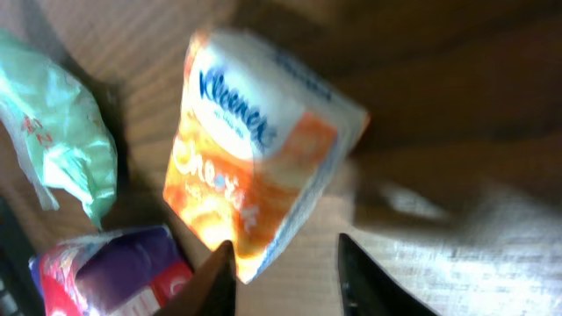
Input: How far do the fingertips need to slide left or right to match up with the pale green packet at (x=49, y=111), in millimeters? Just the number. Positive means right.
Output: -125
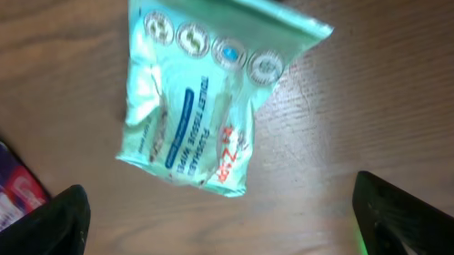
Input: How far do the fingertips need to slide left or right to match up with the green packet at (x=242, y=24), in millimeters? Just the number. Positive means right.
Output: 12
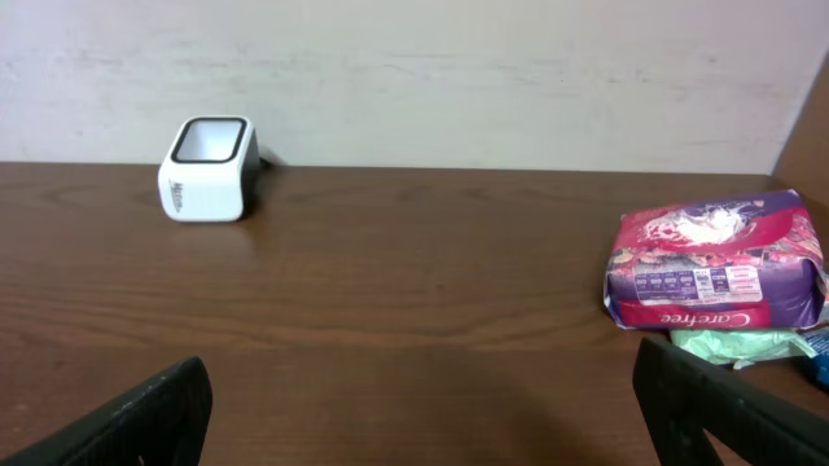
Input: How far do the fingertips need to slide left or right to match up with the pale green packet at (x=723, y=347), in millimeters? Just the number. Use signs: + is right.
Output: 224
